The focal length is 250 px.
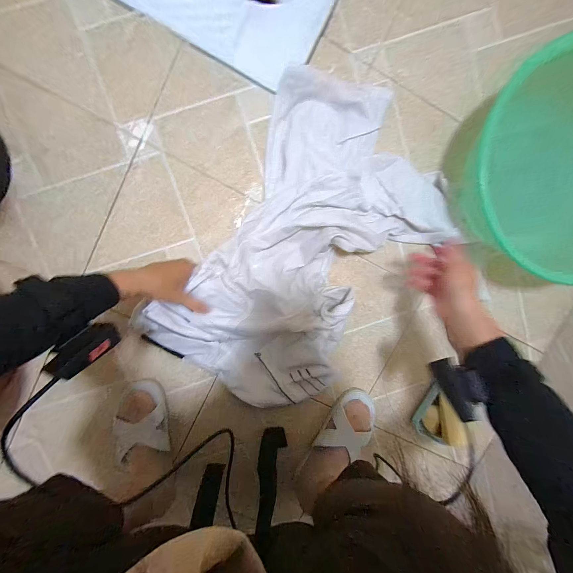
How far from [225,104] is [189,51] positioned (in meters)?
0.096

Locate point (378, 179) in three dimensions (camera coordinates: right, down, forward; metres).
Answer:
(0.166, -0.195, 0.454)

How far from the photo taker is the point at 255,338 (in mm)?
471

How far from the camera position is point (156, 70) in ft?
1.374

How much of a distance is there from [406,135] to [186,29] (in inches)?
16.23

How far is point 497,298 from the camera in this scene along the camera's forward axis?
19.76 inches

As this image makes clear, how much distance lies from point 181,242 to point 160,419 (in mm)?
335

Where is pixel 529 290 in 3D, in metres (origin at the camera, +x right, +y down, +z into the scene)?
(0.485, 0.008, 0.502)

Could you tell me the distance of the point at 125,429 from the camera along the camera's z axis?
0.465 meters

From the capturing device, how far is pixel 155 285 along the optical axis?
350 mm

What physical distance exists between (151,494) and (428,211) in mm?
676

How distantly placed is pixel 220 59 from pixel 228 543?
23.71 inches

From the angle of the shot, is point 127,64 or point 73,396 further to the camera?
point 73,396

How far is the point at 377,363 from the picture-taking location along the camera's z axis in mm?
515

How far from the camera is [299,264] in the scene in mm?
455

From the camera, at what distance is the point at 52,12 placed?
1.302 ft

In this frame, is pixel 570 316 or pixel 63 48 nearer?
pixel 63 48

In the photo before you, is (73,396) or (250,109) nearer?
(250,109)

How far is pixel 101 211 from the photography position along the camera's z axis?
0.444m

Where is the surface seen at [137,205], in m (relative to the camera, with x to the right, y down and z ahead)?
(-0.266, -0.144, 0.448)
